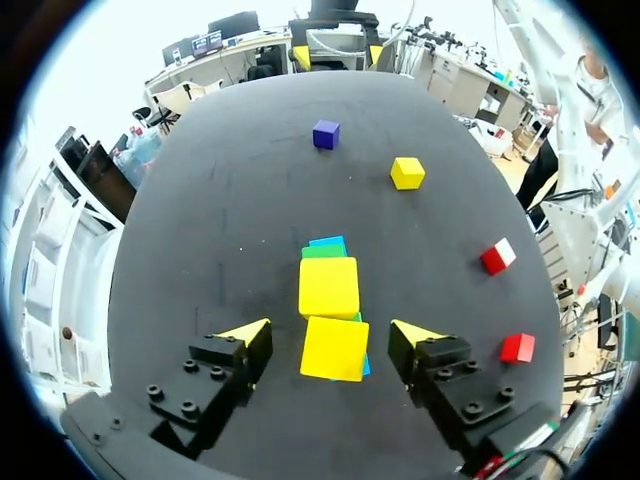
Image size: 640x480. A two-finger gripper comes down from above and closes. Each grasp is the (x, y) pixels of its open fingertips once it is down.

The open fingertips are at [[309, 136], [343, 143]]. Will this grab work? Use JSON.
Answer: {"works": true}

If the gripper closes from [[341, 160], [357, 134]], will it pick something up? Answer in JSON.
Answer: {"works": false, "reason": "misses"}

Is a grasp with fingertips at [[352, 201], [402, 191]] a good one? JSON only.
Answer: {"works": false, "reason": "finger_hits_object"}

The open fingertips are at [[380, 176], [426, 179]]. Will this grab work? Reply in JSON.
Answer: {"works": true}

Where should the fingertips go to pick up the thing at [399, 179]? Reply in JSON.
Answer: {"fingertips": [[378, 181], [428, 175]]}

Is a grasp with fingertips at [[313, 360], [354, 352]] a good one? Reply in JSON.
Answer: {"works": false, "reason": "too_narrow"}

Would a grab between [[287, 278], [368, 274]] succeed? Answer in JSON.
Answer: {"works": true}

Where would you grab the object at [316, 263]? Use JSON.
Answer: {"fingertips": [[288, 323], [376, 322]]}

